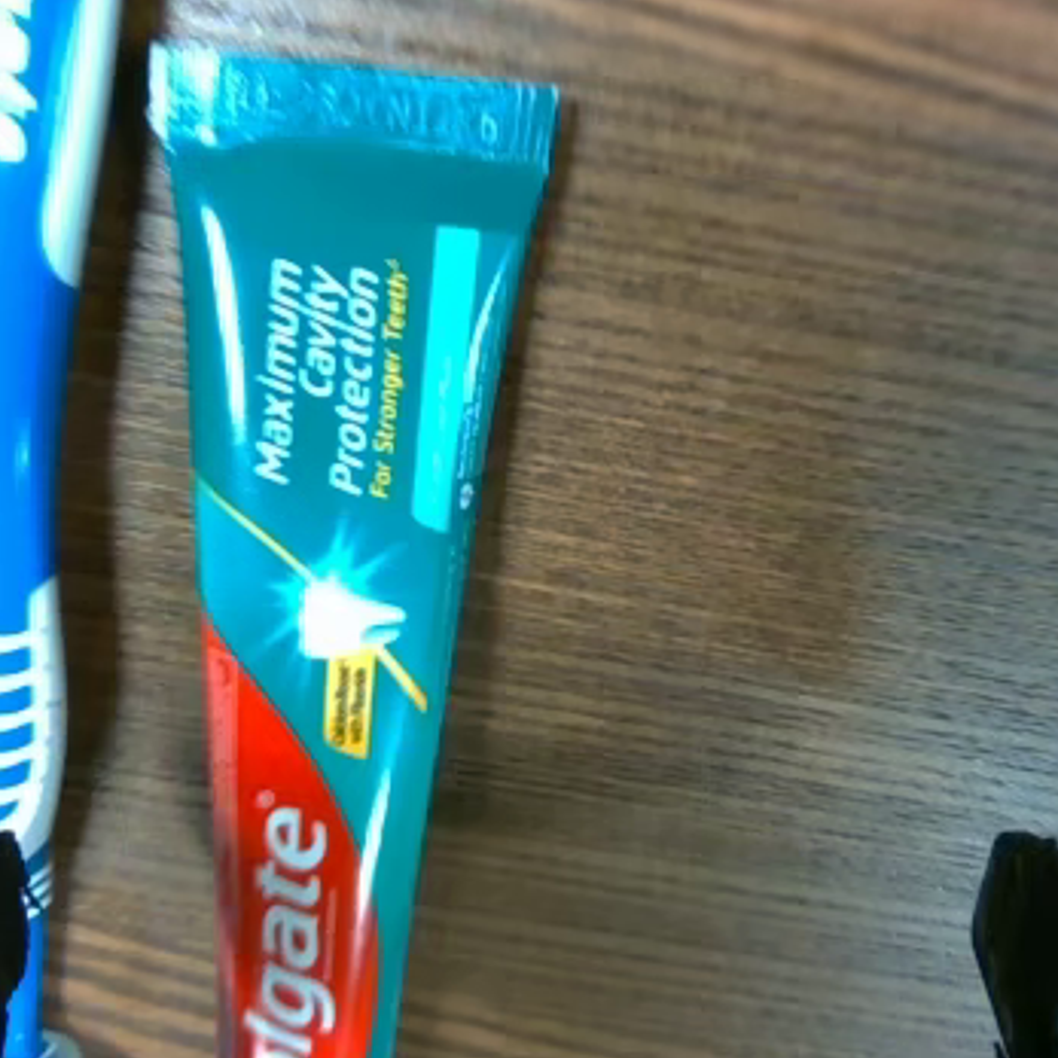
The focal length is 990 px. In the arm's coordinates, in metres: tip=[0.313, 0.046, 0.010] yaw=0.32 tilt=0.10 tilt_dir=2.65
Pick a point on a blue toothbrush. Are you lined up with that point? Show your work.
Blue toothbrush: at (28, 28)
Going straight down, the gripper lands at: (512, 749)
Error right in the picture ≈ -0.040 m
Error up in the picture ≈ 0.074 m
Picture right, in the arm's axes = (cos(yaw), sin(yaw)) = (cos(0.32), sin(0.32)) = (0.949, 0.315)
Picture up, in the arm's axes = (-sin(yaw), cos(yaw)) = (-0.315, 0.949)
Move = error right · picture right + error up · picture up = -0.040 · (0.949, 0.315) + 0.074 · (-0.315, 0.949) = (-0.061, 0.058) m
Target = tip + move = (0.313, 0.046) + (-0.061, 0.058) = (0.252, 0.104) m
Length of the move = √((-0.061)² + 0.058²) = 0.084 m
Lined up (within 0.02 m)? 0.084 ≥ 0.02, so no
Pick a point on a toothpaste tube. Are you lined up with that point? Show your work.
Toothpaste tube: at (361, 175)
Going straight down, the gripper lands at: (512, 749)
Error right in the picture ≈ -0.014 m
Error up in the picture ≈ 0.064 m
Picture right, in the arm's axes = (cos(yaw), sin(yaw)) = (cos(0.32), sin(0.32)) = (0.949, 0.315)
Picture up, in the arm's axes = (-sin(yaw), cos(yaw)) = (-0.315, 0.949)
Move = error right · picture right + error up · picture up = -0.014 · (0.949, 0.315) + 0.064 · (-0.315, 0.949) = (-0.033, 0.056) m
Target = tip + move = (0.313, 0.046) + (-0.033, 0.056) = (0.280, 0.102) m
Length of the move = √((-0.033)² + 0.056²) = 0.065 m
Lined up (within 0.02 m)? 0.065 ≥ 0.02, so no
